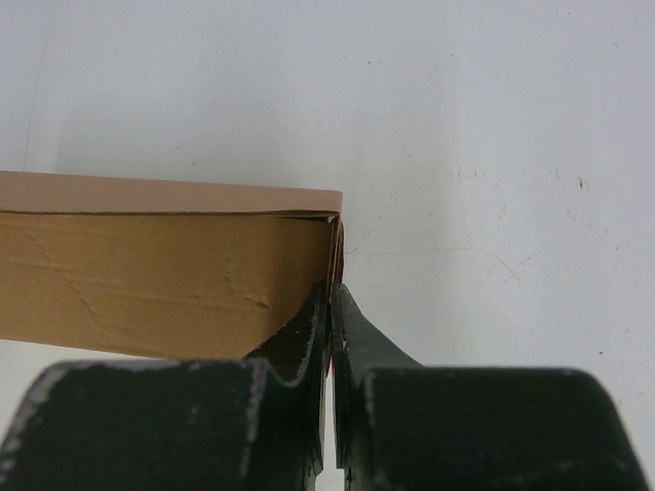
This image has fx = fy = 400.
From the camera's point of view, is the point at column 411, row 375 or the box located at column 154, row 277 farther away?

The box located at column 154, row 277 is further.

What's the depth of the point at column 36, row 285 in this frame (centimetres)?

Close to 15.5 cm.

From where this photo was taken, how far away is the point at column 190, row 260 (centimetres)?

It's about 15.3 cm away.

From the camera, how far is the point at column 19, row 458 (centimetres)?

It's roughly 2.9 cm from the lens.

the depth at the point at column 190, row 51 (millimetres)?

It's about 371 mm away.

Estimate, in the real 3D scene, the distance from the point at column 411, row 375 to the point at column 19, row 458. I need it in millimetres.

The distance is about 30 mm.

